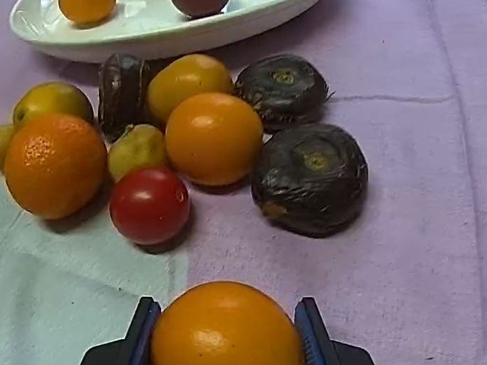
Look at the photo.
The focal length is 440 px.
<question>To bring the smooth orange fruit at (228,358) to the dark wrinkled fruit at (307,184), is the motion to the right or to the left in the image?</question>
<answer>right</answer>
<question>Would you say the dark wrinkled fruit at (307,184) is wider than 21 millimeters?</question>
<answer>yes</answer>
<question>i need to know: does the dark wrinkled fruit at (307,184) go farther from the camera or closer to the camera when it's moved to the smooth orange fruit at (228,358)?</question>
<answer>closer</answer>
<question>Which vertical direction in the frame gets the smooth orange fruit at (228,358) over to the dark wrinkled fruit at (307,184)?</question>
<answer>up</answer>
<question>in the frame, does the small orange fruit at (212,132) sit left or right of the dark wrinkled fruit at (307,184)?</question>
<answer>left</answer>
<question>Seen from the camera, does the small orange fruit at (212,132) have to move closer or farther to get over to the smooth orange fruit at (228,358)?</question>
<answer>closer</answer>
<question>From what you can see, is the small orange fruit at (212,132) narrow enough to fit between fingers opened to 16 millimeters?</question>
<answer>no</answer>
